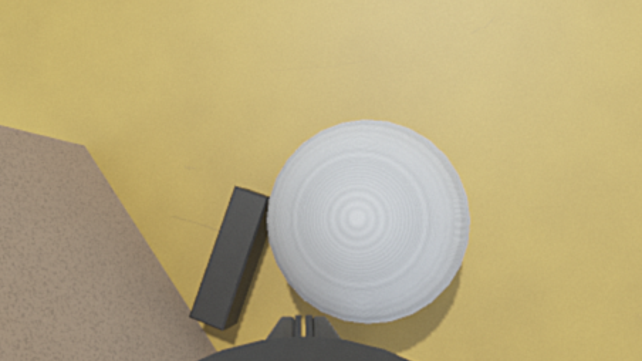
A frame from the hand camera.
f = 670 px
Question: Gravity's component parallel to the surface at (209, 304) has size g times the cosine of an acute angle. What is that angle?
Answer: 90°

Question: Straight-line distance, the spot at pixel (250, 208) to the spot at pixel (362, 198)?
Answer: 6.4 cm

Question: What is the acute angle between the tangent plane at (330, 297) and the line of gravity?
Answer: 39°

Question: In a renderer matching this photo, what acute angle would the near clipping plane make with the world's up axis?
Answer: 80°

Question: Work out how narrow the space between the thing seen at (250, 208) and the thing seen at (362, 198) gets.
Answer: 0.7 cm

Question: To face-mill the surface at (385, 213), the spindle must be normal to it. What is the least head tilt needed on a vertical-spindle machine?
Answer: 12°

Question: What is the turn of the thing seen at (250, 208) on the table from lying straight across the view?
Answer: 71°

